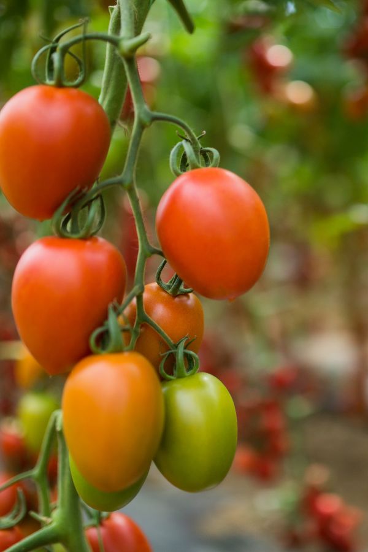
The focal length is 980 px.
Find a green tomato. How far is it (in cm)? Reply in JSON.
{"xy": [197, 433], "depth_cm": 47.3}
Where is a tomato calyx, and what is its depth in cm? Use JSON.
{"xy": [78, 217], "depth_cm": 48.7}
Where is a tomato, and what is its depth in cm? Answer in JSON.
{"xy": [64, 297], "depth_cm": 45.8}
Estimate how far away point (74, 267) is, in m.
0.46
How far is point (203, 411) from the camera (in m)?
0.48
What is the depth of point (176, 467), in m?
0.48
